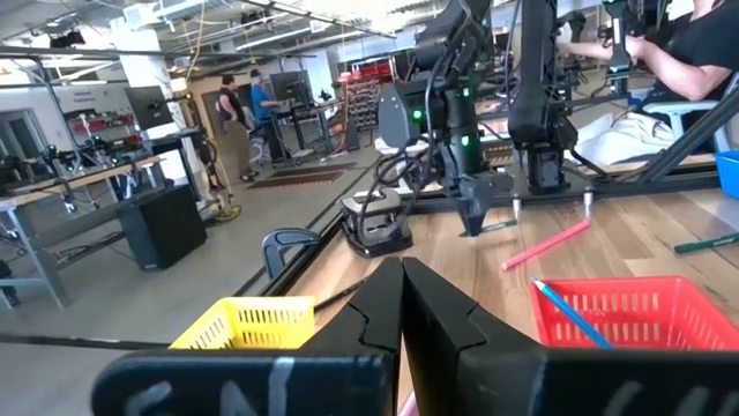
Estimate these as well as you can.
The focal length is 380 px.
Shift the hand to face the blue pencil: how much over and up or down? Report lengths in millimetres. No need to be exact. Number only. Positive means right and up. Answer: (133, -110)
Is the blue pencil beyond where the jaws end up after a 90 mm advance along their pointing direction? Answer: yes
